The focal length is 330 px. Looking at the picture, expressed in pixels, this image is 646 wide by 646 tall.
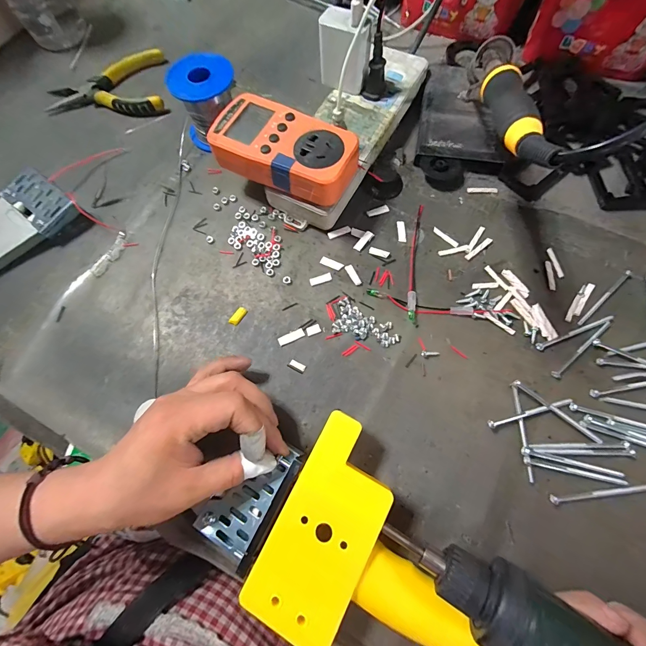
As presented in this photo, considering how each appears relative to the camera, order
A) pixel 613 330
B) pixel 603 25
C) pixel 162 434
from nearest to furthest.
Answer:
pixel 162 434 < pixel 613 330 < pixel 603 25

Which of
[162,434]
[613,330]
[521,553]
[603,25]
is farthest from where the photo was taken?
[603,25]

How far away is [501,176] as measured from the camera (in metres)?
0.341

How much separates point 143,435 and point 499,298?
294mm

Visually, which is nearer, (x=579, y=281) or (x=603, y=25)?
(x=579, y=281)

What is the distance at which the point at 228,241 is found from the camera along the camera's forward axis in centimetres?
32.2

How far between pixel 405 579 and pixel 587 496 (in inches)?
5.85

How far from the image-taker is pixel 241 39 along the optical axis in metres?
0.467

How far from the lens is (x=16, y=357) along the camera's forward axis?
296 millimetres

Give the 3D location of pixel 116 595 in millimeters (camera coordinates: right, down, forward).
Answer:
(-182, 239, 288)

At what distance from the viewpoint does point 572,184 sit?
0.337m

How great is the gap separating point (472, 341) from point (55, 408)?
1.203ft

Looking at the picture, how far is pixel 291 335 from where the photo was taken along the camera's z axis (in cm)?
28.7

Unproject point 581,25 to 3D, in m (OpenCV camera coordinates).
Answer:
(0.289, -0.333, 0.363)

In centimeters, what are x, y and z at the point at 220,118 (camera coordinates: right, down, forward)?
(-9.4, -18.7, 29.2)

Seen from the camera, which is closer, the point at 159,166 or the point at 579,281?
the point at 579,281

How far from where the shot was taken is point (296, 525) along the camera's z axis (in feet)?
0.682

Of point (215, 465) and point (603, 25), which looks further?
point (603, 25)

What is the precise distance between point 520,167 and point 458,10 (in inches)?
9.26

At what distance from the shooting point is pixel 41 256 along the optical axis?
33.6cm

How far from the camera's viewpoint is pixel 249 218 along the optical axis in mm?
330

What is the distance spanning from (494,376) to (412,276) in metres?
0.110

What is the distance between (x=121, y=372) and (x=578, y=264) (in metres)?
0.428
